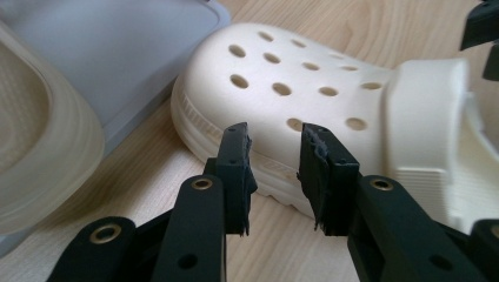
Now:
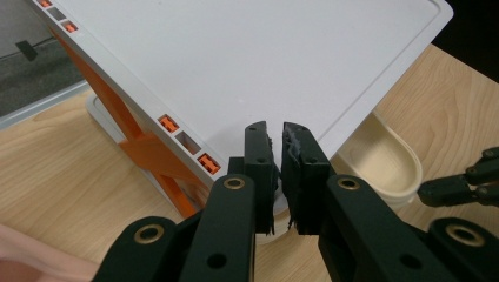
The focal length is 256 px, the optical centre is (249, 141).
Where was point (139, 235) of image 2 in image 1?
on the gripper
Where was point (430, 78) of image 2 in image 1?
out of view
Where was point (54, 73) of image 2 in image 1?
out of view
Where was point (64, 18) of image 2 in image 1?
out of view
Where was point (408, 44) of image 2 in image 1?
out of view
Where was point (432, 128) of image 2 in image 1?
[349, 25]
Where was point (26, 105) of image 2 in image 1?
out of view
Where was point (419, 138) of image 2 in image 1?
[331, 38]
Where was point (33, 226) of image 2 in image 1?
out of view
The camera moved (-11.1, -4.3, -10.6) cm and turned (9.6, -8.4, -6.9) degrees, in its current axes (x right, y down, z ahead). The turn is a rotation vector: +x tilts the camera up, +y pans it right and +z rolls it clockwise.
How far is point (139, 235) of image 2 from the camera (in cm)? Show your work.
Same point in image 1: it moves with the camera, so can't triangulate
Depth by eye ~ 5.8 cm
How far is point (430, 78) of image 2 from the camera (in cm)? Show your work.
Same point in image 1: out of view, so can't triangulate
Depth by eye ~ 42.9 cm
